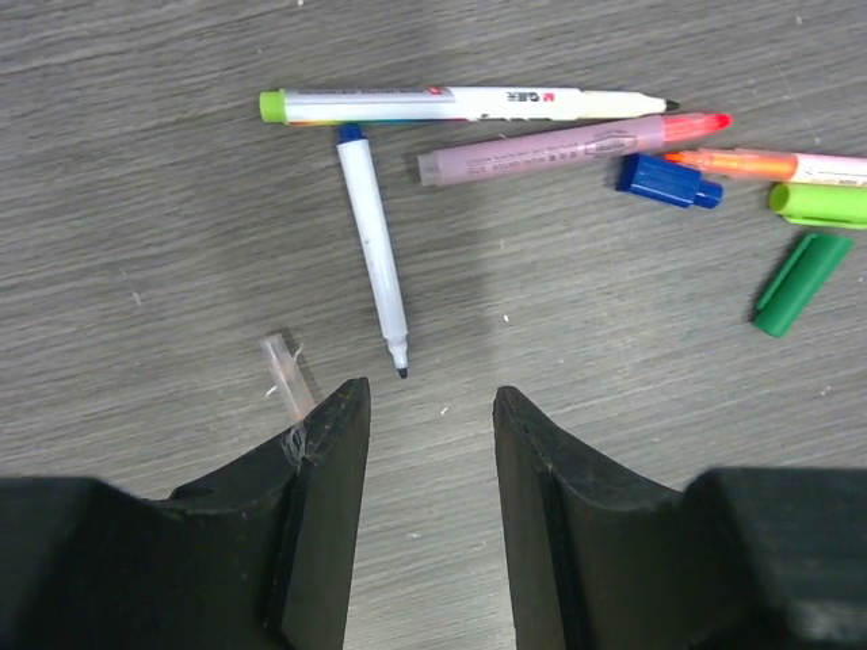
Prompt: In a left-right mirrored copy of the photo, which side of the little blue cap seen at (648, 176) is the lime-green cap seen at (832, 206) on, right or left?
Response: left

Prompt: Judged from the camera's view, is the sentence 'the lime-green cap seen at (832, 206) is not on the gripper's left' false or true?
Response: true

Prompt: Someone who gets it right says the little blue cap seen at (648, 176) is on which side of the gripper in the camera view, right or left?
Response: right

